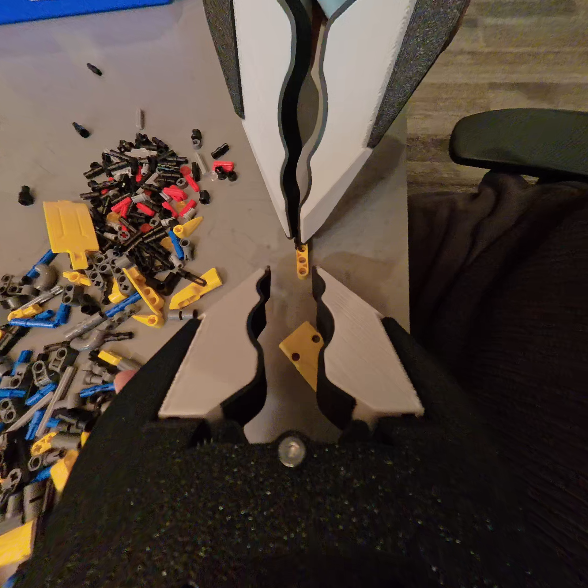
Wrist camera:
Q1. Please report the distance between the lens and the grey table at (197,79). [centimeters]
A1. about 23.6cm

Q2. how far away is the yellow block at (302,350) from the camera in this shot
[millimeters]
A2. about 146mm

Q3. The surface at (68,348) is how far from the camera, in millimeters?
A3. about 155mm

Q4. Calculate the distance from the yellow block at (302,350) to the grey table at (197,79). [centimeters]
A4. about 27.3cm

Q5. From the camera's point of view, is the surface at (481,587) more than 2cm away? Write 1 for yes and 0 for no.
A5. 1

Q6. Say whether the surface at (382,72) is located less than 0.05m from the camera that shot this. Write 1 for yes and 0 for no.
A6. 0

